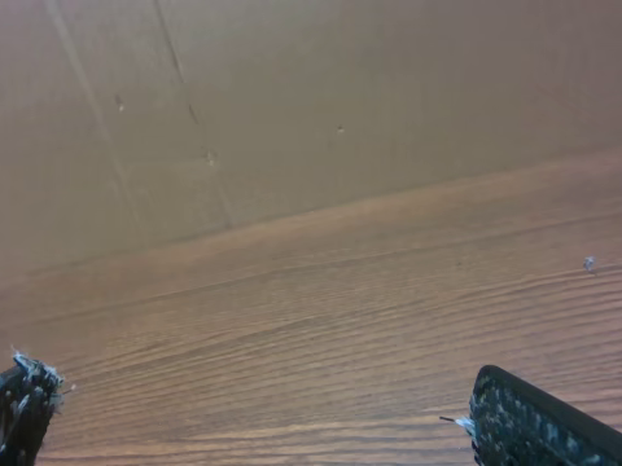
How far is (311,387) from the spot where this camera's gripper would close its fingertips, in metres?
0.253

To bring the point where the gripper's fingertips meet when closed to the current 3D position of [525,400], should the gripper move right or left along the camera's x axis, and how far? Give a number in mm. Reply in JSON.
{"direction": "right", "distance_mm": 49}

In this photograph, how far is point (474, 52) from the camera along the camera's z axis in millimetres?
541

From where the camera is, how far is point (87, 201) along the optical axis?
2.078ft

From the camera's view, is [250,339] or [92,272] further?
[92,272]

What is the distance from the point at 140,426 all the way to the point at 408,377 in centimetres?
21.8

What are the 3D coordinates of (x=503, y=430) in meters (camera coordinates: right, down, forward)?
(0.038, 0.039, 0.087)

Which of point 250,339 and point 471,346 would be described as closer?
point 471,346

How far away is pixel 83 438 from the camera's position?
0.334 metres

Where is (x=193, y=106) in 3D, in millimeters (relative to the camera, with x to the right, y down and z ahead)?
(-163, -175, 569)

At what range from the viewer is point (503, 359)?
318 millimetres

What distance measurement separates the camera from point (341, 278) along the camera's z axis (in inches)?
18.01

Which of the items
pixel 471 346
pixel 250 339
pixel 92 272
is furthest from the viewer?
pixel 92 272

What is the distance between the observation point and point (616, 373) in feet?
0.949

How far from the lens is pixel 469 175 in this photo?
0.608 meters

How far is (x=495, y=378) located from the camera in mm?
91

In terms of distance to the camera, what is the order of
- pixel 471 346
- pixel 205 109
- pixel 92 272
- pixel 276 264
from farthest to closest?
1. pixel 92 272
2. pixel 205 109
3. pixel 276 264
4. pixel 471 346

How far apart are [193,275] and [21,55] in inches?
15.25

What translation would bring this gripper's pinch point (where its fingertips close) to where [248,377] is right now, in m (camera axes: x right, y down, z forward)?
(-0.044, 0.089, 0.262)

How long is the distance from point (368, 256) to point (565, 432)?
41.1cm

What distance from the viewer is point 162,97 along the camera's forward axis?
0.564m

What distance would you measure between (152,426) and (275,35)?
0.462 meters

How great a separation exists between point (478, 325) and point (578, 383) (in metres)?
0.078

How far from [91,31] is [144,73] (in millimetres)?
84

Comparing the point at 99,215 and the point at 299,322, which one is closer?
the point at 299,322

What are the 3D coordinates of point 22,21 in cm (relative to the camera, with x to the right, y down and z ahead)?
(-38.3, -28.2, 51.8)

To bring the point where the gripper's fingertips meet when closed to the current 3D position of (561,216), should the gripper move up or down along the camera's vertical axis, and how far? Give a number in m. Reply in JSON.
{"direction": "up", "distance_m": 0.051}
